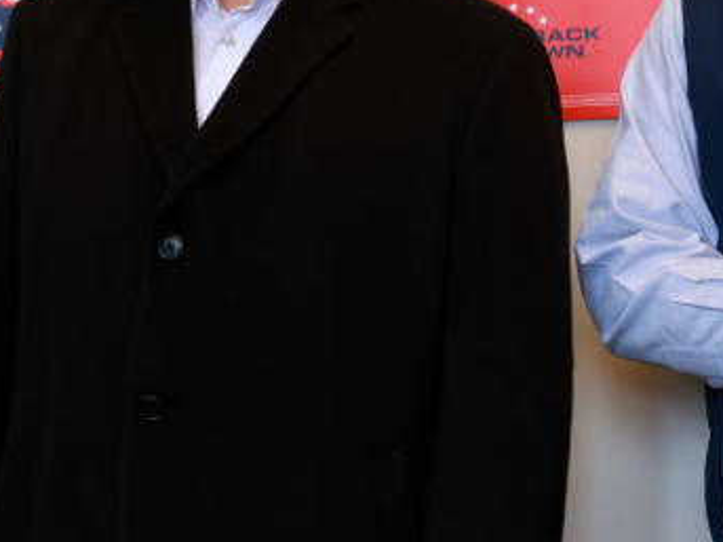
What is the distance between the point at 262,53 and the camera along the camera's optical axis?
2150 mm

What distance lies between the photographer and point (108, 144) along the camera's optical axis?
85.2 inches

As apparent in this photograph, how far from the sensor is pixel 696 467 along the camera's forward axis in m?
2.63

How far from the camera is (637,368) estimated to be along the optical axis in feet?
8.76

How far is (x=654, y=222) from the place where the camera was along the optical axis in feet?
7.40

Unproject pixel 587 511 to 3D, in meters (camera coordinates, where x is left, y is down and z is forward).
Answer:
(-0.31, 0.34, 2.67)

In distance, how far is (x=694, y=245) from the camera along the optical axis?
87.7 inches

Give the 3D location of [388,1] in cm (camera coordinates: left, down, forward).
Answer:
(-3, -33, 223)

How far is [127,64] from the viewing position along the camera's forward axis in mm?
2209

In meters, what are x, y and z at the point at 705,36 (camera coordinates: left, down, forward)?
(-0.42, -0.29, 2.29)

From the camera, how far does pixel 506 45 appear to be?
2.18 meters

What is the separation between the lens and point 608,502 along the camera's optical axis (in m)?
2.66
